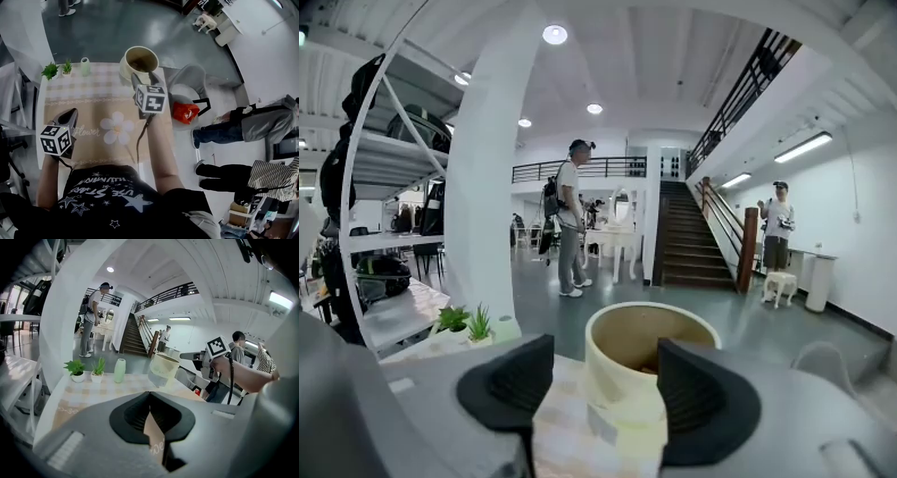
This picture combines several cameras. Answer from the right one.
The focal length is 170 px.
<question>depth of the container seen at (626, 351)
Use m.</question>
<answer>around 0.280 meters</answer>
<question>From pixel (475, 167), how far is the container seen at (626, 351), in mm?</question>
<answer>around 829 millimeters</answer>
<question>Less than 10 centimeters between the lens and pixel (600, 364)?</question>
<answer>no</answer>
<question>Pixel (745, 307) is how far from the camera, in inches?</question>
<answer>around 63.4 inches</answer>
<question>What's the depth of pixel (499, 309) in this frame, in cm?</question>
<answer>around 77.3 centimeters</answer>
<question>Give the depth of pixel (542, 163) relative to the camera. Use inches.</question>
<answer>around 231.4 inches</answer>
